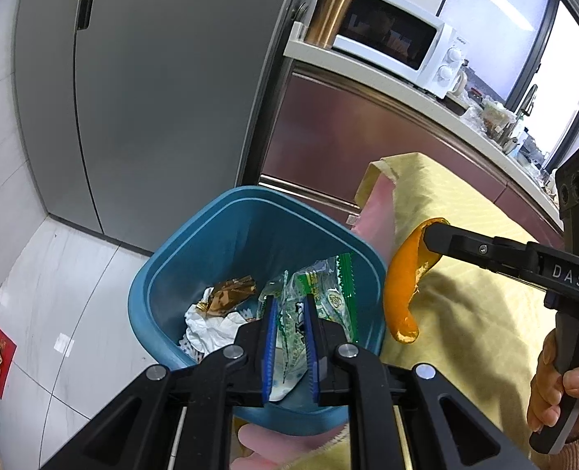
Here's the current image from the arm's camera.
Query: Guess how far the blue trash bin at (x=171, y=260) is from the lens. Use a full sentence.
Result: The blue trash bin at (x=171, y=260) appears at a camera distance of 194mm.
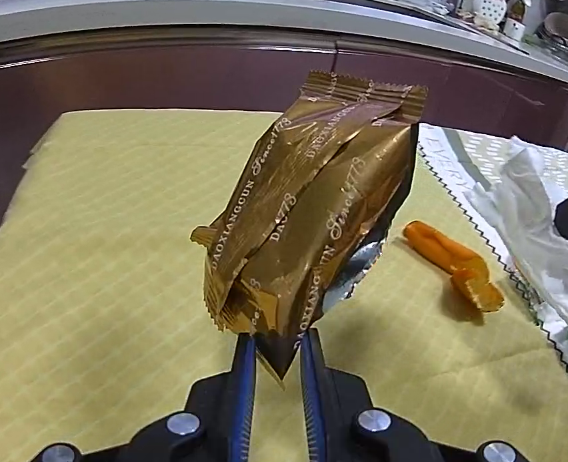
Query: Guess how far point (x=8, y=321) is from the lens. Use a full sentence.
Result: Point (x=8, y=321) appears at a camera distance of 175mm.
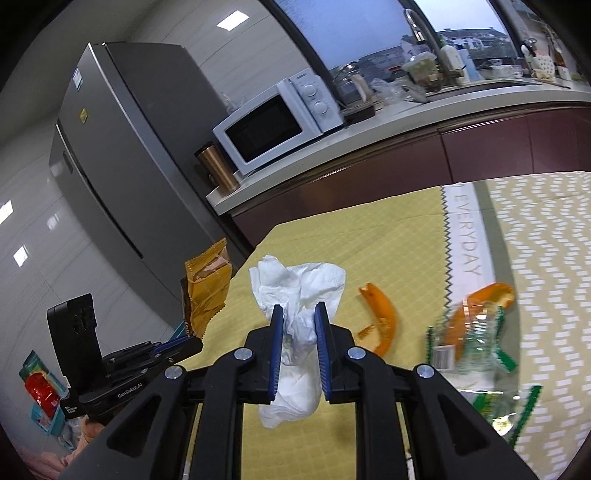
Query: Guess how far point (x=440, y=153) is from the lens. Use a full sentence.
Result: Point (x=440, y=153) appears at a camera distance of 483mm.
